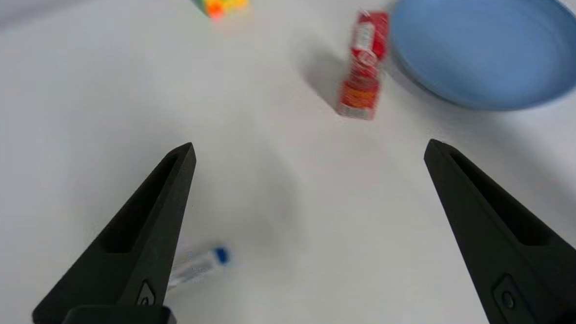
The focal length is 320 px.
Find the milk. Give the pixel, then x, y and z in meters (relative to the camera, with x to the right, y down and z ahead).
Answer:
[363, 67], at (0.061, -0.077, 0.255)

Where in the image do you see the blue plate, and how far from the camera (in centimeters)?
[490,45], 35.4 centimeters

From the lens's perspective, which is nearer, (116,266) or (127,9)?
(116,266)

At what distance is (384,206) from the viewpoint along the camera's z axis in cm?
27.4

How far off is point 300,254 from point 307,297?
3.3cm

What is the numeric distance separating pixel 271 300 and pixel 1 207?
264 mm

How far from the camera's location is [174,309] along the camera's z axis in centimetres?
24.2

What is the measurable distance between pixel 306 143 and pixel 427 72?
0.155m

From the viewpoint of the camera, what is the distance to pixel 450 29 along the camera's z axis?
36.7 cm

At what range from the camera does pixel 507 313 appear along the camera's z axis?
0.077 meters

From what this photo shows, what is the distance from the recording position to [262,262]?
256 mm

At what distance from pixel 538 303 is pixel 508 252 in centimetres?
1.3

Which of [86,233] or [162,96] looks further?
[162,96]

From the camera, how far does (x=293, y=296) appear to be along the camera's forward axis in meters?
0.242

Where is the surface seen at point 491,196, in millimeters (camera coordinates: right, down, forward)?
(60, 10, 92)

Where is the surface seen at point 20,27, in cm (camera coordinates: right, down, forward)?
(-34.5, -17.3, 40.8)

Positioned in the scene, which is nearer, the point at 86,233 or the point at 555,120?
the point at 86,233

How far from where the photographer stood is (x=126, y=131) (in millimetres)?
323

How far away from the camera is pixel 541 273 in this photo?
0.222ft
